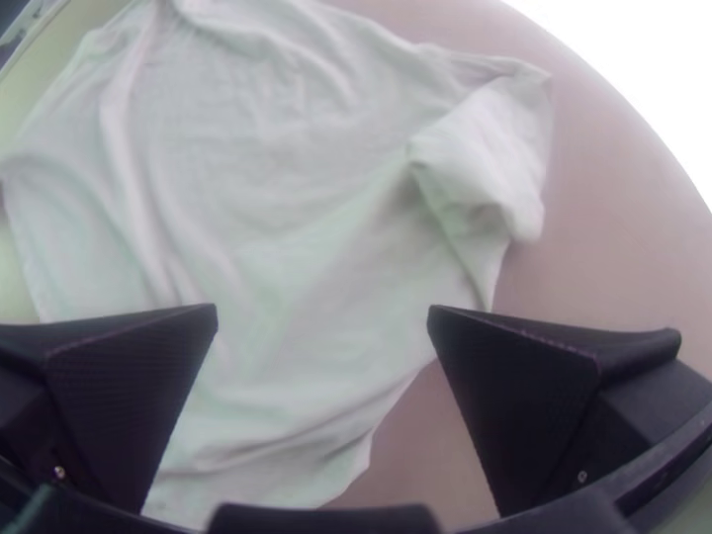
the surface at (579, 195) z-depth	22.2cm.
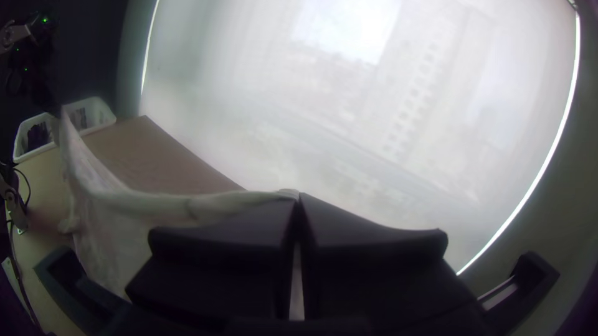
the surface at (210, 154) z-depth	87.7cm.
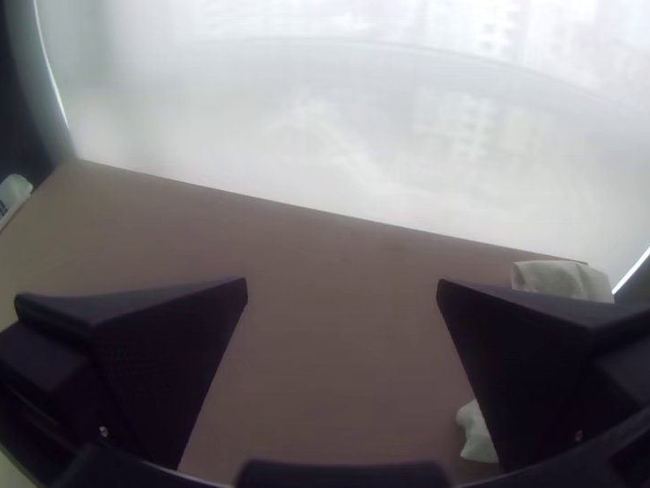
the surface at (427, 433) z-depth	25.1cm.
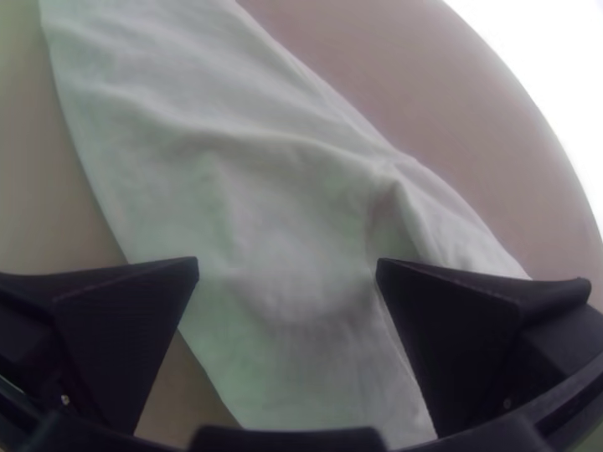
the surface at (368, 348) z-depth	13.3cm.
